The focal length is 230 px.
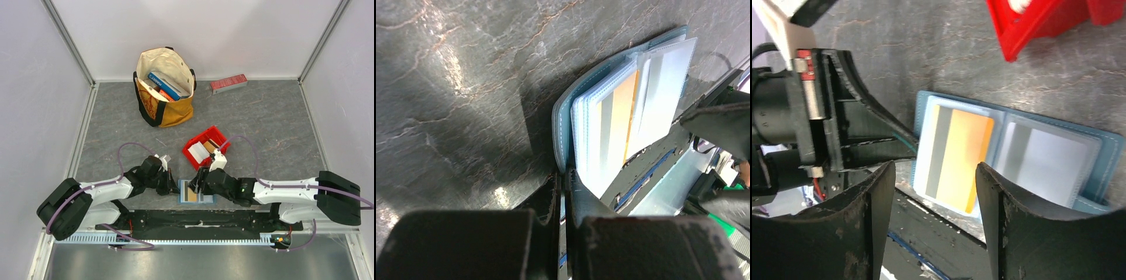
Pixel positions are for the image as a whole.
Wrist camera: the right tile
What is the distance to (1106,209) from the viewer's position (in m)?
0.146

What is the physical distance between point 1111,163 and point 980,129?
0.287ft

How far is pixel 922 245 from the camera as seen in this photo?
0.848 ft

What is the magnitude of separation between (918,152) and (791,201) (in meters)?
0.403

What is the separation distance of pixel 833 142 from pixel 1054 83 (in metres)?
0.175

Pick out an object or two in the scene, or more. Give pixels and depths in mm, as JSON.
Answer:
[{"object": "tan card", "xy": [965, 157], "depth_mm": 191}, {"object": "card holder", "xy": [1038, 155], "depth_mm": 160}]

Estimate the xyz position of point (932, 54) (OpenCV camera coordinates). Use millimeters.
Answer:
(-5, -82, 218)

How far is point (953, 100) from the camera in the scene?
0.628 ft

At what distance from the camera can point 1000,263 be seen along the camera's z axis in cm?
9.5

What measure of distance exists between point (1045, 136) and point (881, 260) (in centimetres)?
12.9

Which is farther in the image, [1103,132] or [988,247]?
[1103,132]

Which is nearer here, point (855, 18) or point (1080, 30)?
point (1080, 30)

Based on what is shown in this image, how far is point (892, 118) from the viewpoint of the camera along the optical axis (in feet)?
0.690

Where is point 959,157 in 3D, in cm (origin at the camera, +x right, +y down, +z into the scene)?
(1.8, 1.4, 19.4)

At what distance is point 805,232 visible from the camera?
0.160 ft

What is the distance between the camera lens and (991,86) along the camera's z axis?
0.611 feet

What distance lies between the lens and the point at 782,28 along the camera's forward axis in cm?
16.1

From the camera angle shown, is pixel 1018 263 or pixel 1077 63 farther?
pixel 1077 63
